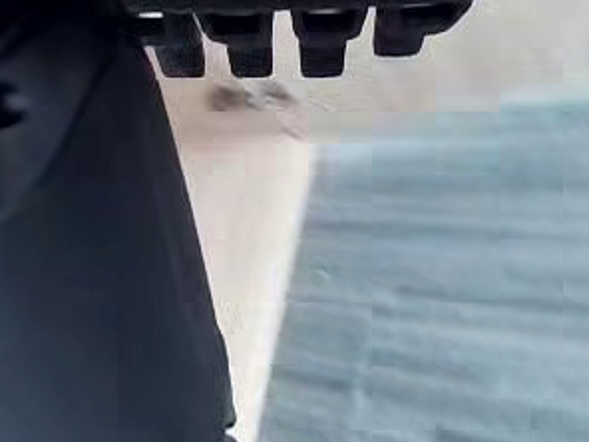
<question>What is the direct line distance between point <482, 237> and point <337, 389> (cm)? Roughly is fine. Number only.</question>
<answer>23</answer>
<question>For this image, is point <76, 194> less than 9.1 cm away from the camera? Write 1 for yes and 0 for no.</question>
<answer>1</answer>
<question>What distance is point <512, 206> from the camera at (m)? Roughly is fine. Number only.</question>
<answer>0.68</answer>
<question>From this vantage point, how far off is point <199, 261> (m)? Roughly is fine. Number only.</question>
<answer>0.08</answer>
